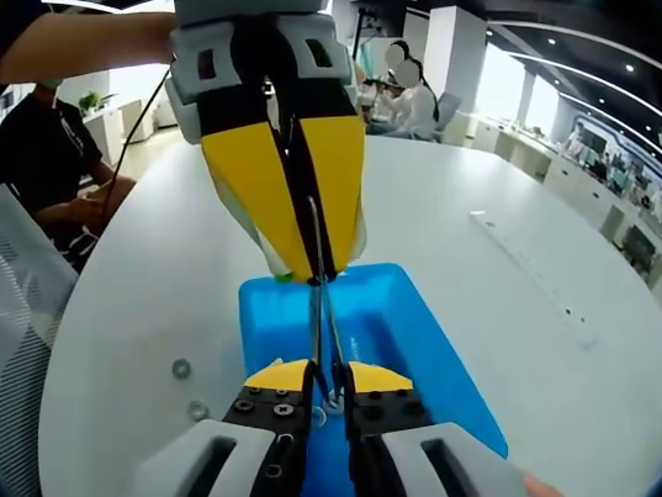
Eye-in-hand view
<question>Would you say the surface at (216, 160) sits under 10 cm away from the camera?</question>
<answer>Yes.</answer>
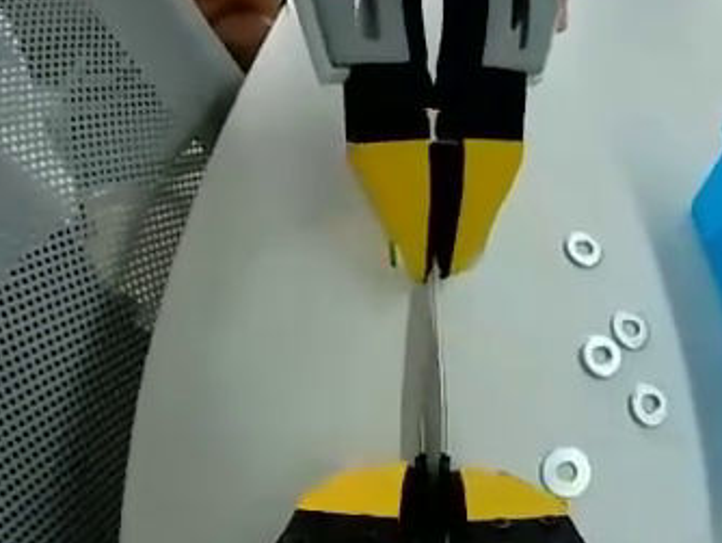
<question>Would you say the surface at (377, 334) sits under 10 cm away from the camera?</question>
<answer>No.</answer>
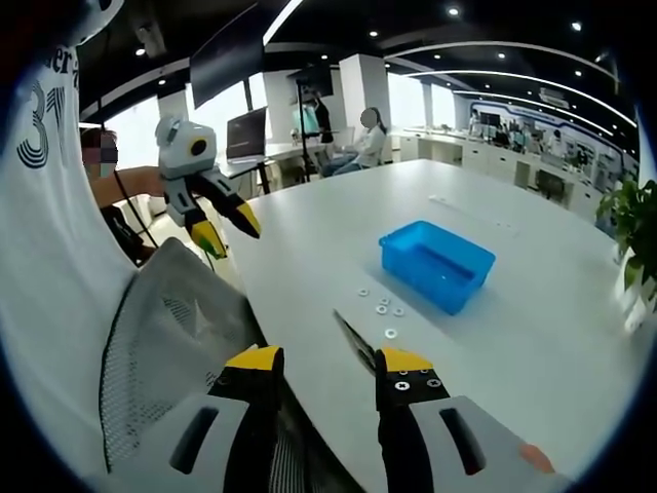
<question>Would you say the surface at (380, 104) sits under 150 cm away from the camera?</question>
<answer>No.</answer>
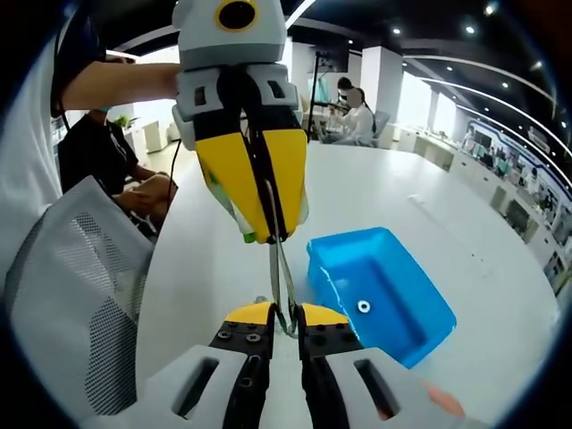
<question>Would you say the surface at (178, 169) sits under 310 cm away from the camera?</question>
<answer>Yes.</answer>
